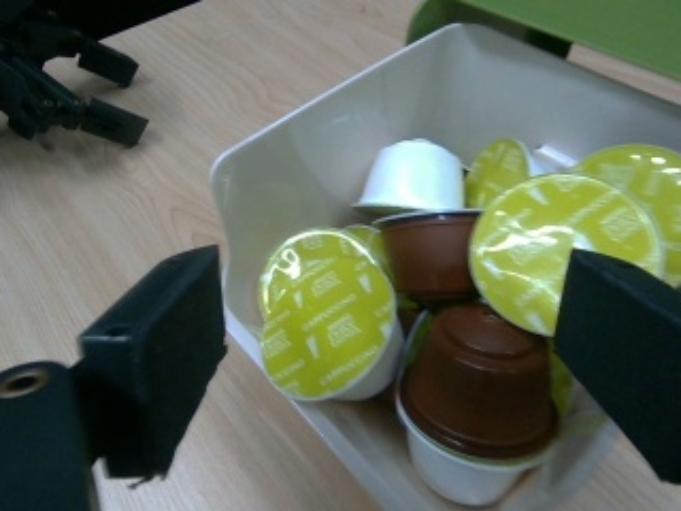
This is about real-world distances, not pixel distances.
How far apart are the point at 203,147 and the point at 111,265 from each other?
0.11 m

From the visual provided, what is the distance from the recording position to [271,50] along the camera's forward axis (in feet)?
1.36

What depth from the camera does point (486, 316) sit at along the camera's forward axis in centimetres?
14.6

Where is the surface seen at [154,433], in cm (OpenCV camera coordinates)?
(-2.7, 2.6, 6.6)

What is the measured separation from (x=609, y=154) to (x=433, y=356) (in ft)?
0.32

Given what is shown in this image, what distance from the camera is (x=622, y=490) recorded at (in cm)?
18.9

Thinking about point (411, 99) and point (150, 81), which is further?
point (150, 81)

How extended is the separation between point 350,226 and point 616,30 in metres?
0.13

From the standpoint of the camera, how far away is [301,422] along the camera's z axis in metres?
0.21

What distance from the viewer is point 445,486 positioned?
15.4 centimetres

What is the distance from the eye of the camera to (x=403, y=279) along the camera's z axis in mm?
173

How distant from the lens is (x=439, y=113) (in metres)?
0.22

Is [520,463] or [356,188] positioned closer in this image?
[520,463]

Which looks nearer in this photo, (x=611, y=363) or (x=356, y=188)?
(x=611, y=363)

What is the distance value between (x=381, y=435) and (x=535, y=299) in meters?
0.08

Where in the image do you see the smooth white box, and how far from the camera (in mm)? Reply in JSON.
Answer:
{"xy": [301, 160], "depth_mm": 184}

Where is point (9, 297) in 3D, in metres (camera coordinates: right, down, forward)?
(-0.190, 0.024, 0.265)

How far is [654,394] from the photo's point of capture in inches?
2.74
